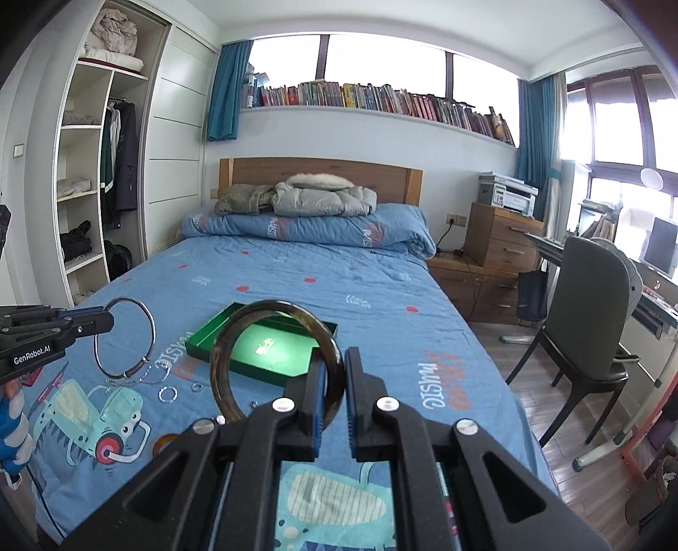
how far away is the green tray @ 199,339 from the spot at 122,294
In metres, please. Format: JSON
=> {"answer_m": 0.50}
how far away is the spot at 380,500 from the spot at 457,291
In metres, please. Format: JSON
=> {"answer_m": 1.62}
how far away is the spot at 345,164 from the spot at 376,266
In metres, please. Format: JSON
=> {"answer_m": 0.97}
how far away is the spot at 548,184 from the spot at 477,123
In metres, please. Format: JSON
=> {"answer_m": 0.74}
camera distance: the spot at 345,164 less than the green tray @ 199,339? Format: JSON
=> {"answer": false}
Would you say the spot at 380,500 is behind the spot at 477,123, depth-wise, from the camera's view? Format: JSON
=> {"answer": false}
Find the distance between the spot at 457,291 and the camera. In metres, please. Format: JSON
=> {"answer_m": 1.66}
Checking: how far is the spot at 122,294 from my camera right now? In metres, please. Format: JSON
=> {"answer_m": 0.71}
